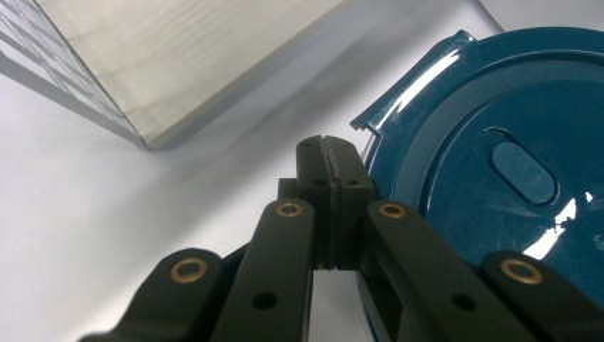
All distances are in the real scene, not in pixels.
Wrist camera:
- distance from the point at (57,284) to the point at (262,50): 6 inches
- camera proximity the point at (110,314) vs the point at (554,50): the point at (554,50)
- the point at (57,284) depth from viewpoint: 6 inches
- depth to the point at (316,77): 7 inches
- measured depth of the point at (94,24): 6 inches
